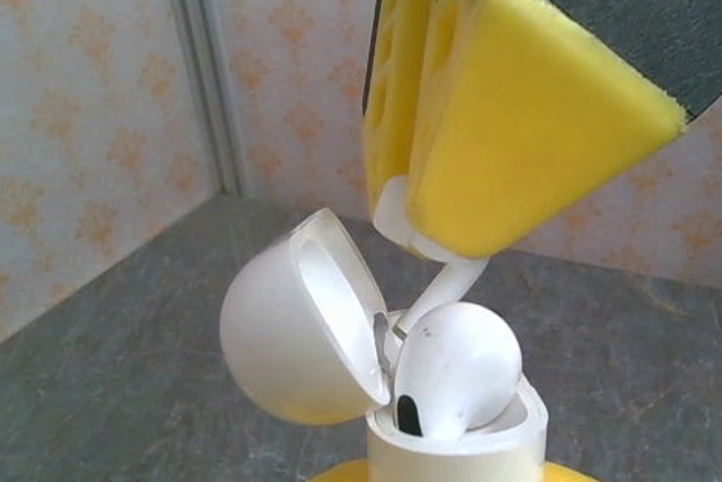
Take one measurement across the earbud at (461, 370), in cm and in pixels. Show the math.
Real size ≈ 1.5 cm
Endpoints: (396, 370), (520, 370)
Apparent size = 520 - 396 = 124 px
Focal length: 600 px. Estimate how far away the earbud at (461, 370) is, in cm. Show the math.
Depth = focal length × real size / apparent size = 600 × 1.5 / 124 = 7.3 cm
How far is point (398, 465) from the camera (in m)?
0.066
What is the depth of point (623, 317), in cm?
59.9
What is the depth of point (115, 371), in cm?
52.9
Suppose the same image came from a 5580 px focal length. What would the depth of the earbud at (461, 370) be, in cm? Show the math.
Depth = focal length × real size / apparent size = 5580 × 1.5 / 124 = 67.5 cm
